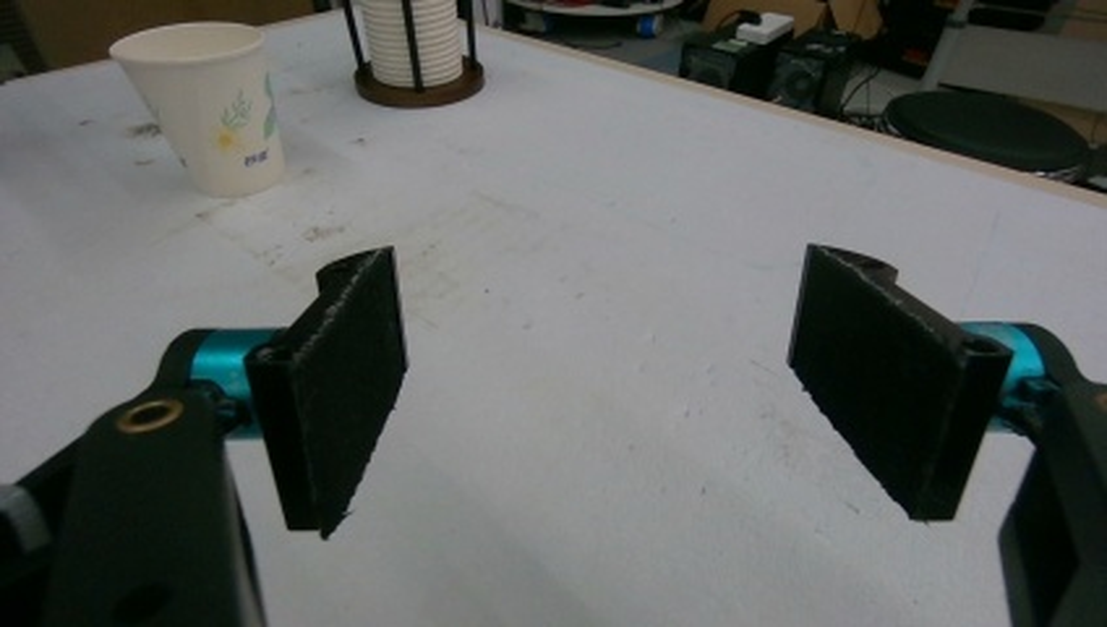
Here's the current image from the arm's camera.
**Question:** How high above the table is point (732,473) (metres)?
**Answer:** 0.000

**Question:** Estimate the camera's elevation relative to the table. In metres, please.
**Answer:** 0.174

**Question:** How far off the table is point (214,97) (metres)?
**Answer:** 0.060

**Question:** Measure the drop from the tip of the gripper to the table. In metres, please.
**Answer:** 0.095

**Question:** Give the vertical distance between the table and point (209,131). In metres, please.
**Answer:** 0.041

